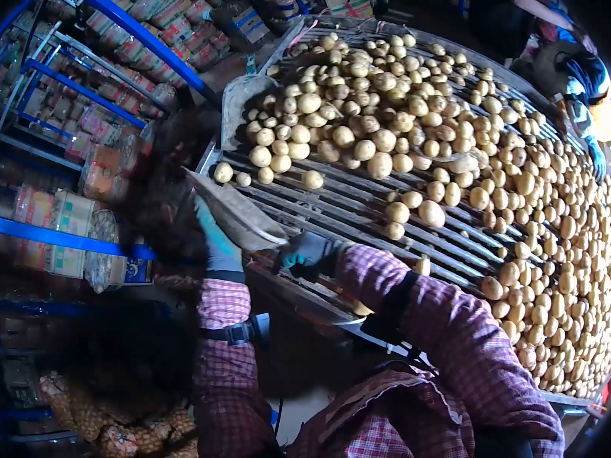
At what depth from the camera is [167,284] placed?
48.95 inches

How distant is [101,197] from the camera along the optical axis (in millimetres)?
1142

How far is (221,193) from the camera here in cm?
52.0

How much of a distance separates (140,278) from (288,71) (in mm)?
1111

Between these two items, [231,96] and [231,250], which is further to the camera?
[231,96]

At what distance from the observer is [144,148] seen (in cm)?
147.1

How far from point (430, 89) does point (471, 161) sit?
0.755 ft

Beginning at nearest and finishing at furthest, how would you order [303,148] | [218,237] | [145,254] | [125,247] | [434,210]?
[218,237]
[434,210]
[303,148]
[125,247]
[145,254]

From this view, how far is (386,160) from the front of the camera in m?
0.510

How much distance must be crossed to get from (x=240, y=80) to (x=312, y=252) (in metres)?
0.547

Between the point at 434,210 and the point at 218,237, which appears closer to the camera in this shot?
the point at 218,237

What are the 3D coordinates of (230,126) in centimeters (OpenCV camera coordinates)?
(-21.6, -30.2, 62.0)

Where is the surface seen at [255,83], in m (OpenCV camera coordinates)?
(-0.144, -0.448, 0.609)

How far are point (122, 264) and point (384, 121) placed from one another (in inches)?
45.15

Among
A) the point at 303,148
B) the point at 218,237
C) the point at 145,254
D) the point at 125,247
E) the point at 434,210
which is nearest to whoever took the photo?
the point at 218,237

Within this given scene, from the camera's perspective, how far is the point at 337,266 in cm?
38.2

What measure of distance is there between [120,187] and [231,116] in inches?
54.00

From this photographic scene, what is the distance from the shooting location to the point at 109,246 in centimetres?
77.9

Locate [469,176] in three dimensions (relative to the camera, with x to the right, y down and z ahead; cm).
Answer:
(39.5, -13.0, 45.6)

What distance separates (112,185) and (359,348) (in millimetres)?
2005

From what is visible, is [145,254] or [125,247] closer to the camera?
[125,247]

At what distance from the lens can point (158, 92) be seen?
183.0cm

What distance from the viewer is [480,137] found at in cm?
42.7
